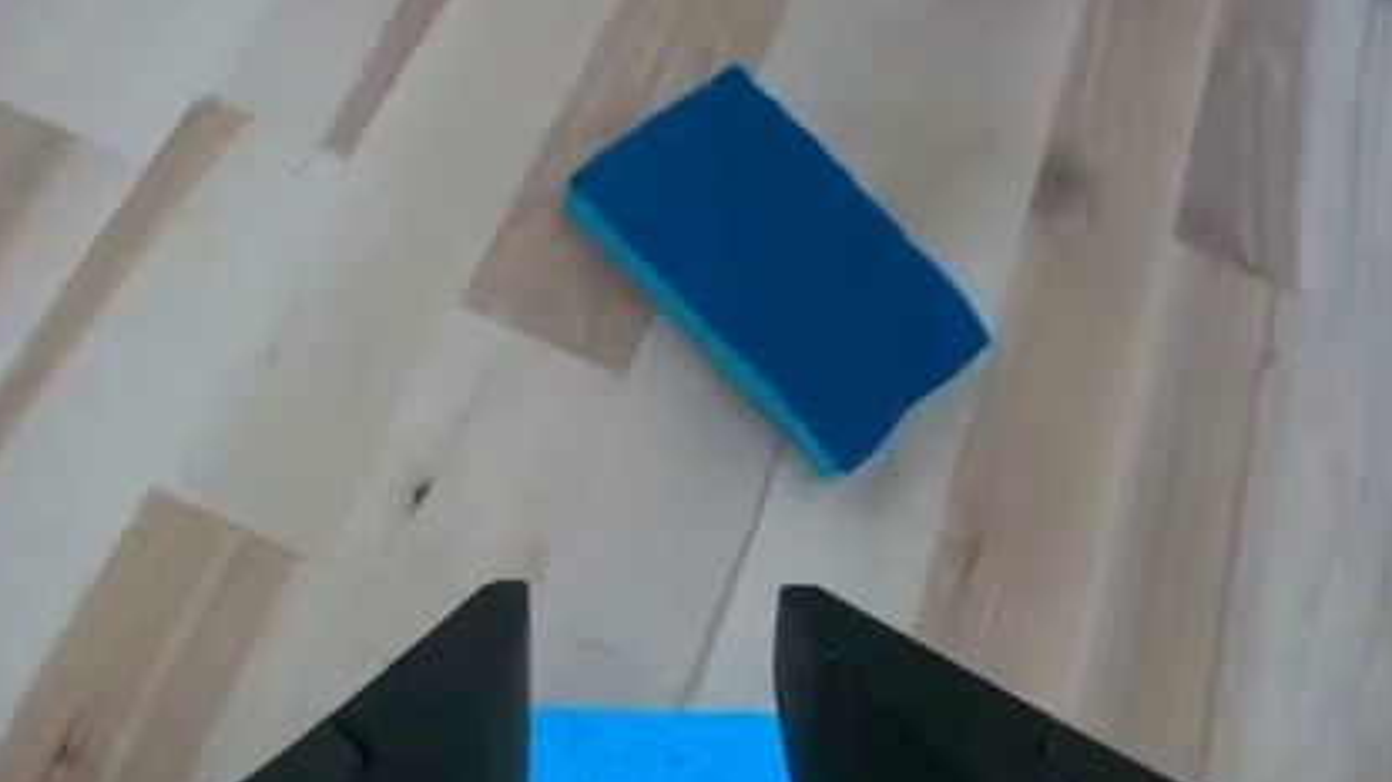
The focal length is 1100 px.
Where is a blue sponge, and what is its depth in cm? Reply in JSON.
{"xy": [719, 203], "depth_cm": 28.2}
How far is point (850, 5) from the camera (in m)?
0.331
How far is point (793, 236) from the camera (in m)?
0.282
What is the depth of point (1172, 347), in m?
0.302
